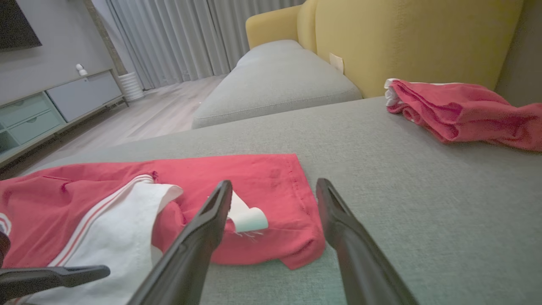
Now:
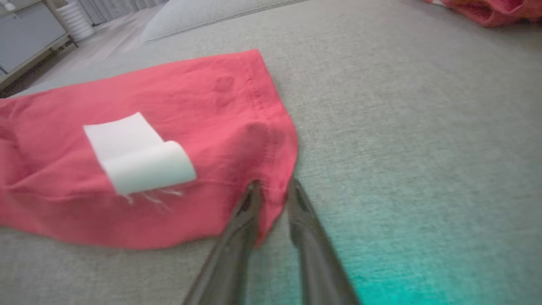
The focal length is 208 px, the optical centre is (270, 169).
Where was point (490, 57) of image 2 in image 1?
[441, 166]
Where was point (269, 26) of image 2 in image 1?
[300, 130]
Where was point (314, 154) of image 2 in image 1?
hidden
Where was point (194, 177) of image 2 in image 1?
[267, 226]
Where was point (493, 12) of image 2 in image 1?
[443, 137]
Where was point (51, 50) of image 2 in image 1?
[105, 106]
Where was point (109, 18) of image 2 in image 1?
[157, 86]
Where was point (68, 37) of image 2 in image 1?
[122, 98]
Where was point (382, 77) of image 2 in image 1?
[371, 176]
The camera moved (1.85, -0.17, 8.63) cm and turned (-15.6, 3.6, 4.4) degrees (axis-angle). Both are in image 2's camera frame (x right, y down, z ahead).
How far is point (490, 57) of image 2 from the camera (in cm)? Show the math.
Same point in image 1: (441, 166)
Lens distortion: too large to triangulate
Depth ≈ 12.6 cm
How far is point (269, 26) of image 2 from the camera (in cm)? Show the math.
Same point in image 1: (300, 130)
Lens distortion: small
Without the rotation = (300, 130) rotated by (15.6, -3.6, -4.4) degrees = (283, 65)
Parallax in y = 65 - 26 = 39 px
Pixels from centre = 65 - 169 = -104 px
Depth = (focal length × move down - pixels from centre × move ahead) / parallax = (208 × (-0.17) - (-104) × 8.63) / 39 = (-35.36 - (-897.52)) / 39 = 862.16 / 39 = 22.1 cm
